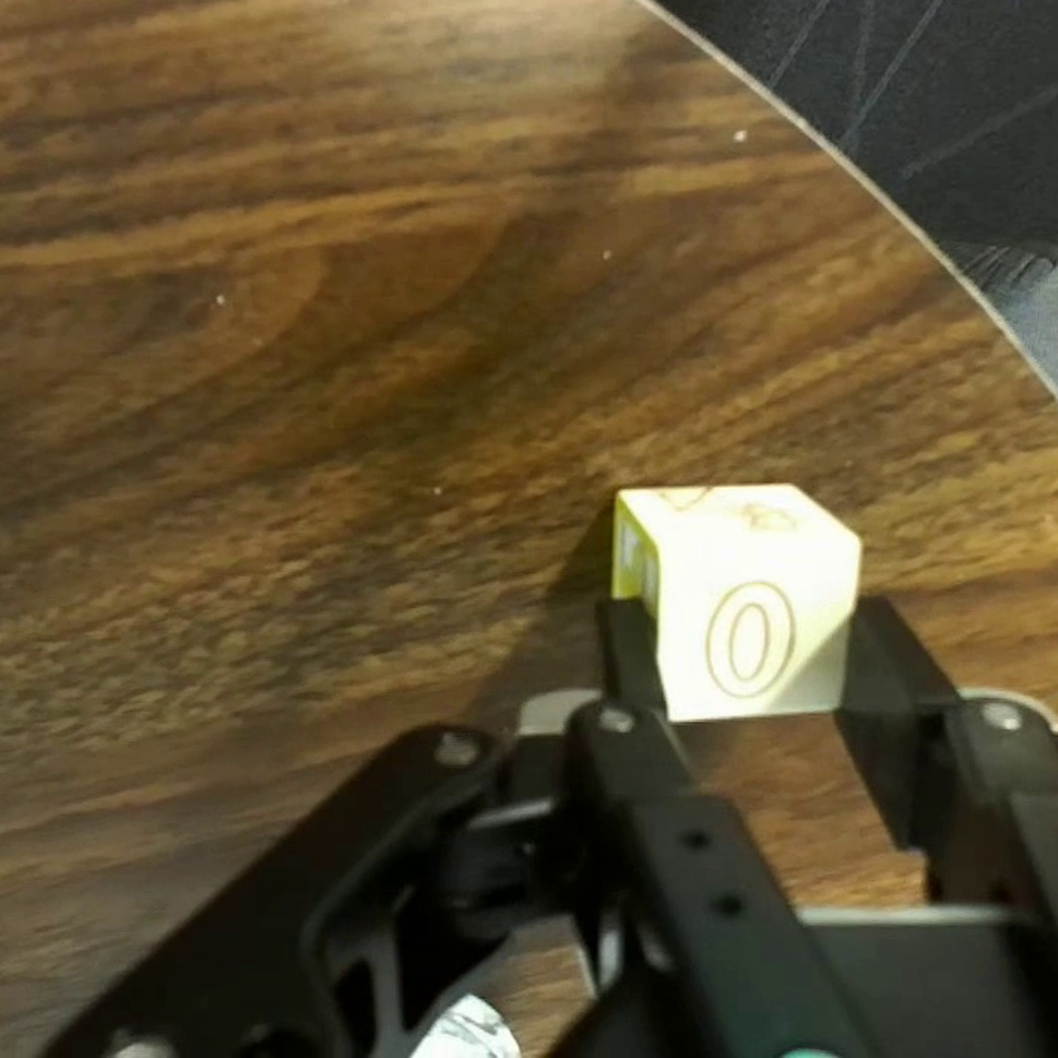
To grasp the block, the gripper must open about 31 mm.
The estimated depth of the block from the camera is 155 mm.
